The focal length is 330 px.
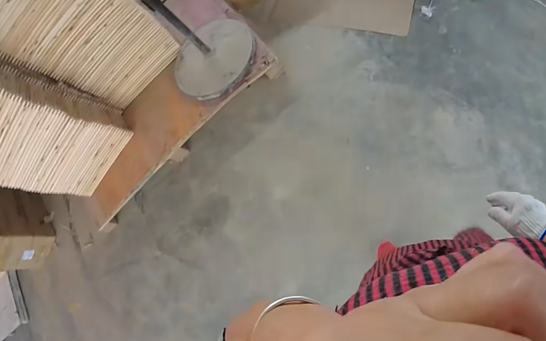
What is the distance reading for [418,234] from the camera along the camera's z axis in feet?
4.05

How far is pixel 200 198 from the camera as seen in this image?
1546mm

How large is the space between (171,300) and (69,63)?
4.013 ft

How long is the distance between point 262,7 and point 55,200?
72.83 inches

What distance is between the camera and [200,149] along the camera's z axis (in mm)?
1588

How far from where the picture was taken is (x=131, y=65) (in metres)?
1.50

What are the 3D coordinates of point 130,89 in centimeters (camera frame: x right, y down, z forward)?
(-75.8, -43.3, 158.8)

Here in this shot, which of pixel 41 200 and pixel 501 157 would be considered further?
pixel 41 200

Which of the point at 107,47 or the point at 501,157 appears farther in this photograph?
the point at 107,47

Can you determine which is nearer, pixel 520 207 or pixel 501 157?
pixel 520 207

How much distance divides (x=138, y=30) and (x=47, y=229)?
162.9cm

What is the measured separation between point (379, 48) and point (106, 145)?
4.599ft

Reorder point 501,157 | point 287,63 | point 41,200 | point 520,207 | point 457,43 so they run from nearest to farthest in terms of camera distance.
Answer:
1. point 520,207
2. point 501,157
3. point 457,43
4. point 287,63
5. point 41,200

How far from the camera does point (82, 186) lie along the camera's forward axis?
1.61m

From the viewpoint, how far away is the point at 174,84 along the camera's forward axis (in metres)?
1.56

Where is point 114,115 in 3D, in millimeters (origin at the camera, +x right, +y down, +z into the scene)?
(-853, -302, 1597)

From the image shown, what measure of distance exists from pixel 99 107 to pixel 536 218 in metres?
1.79

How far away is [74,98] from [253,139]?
0.93m

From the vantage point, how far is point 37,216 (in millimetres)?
2056

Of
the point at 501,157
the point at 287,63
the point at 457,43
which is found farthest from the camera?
the point at 287,63

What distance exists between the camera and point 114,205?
1644 mm

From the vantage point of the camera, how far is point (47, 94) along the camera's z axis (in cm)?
117.5

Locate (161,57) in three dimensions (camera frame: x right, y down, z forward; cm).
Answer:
(-58.8, -59.0, 157.0)
